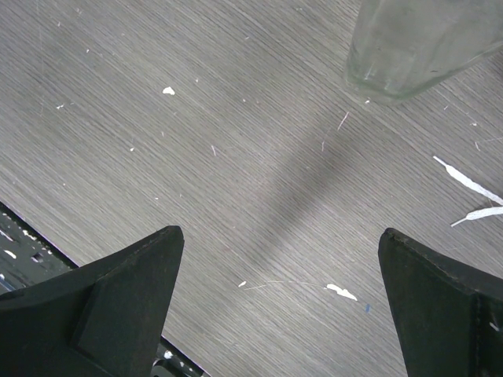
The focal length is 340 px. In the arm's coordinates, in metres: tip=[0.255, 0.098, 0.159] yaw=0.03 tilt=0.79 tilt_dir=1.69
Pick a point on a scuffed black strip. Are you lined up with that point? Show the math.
Scuffed black strip: at (23, 261)
Where the gripper would land if lowered straight down: (295, 198)
Offset right in the image ≈ -0.272 m
Offset up in the image ≈ -0.066 m
Image right, in the arm's axes = (cos(yaw), sin(yaw)) = (cos(0.03), sin(0.03)) = (1.000, 0.030)
Image up, in the arm's axes = (-sin(yaw), cos(yaw)) = (-0.030, 1.000)
Move = offset right × image right + offset up × image up = -0.272 × (1.000, 0.030) + (-0.066) × (-0.030, 1.000) = (-0.270, -0.074) m
Target = tip + move = (0.255, 0.098) + (-0.270, -0.074) = (-0.015, 0.024) m
Distance to move = √((-0.270)² + (-0.074)²) = 0.280 m
Lined up (within 0.02 m)? 0.280 ≥ 0.02, so no
